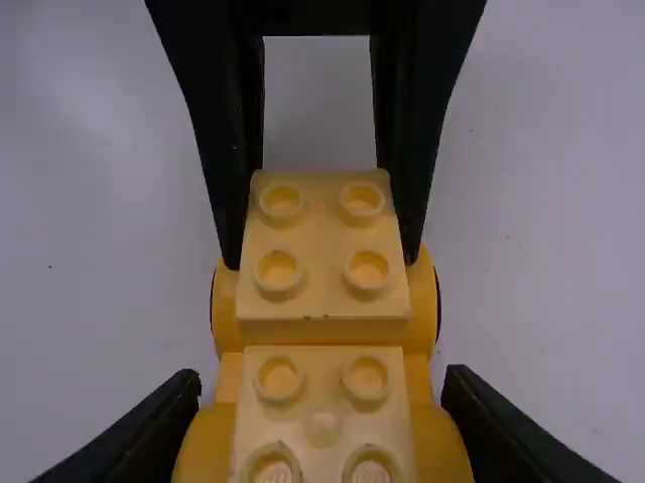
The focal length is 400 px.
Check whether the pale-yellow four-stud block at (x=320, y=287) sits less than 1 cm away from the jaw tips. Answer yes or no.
No.
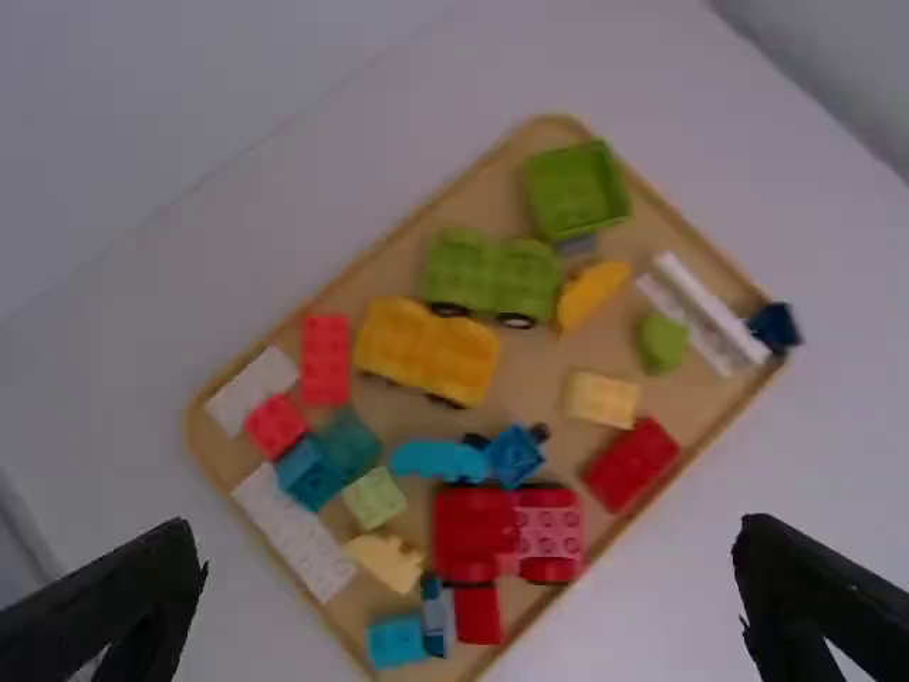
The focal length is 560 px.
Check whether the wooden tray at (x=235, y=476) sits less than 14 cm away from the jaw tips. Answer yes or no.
No.
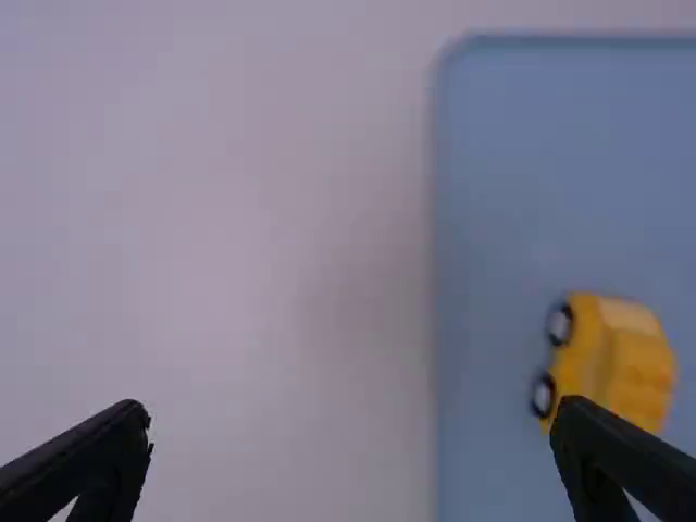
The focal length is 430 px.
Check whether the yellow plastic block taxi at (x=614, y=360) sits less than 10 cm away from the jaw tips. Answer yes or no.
No.
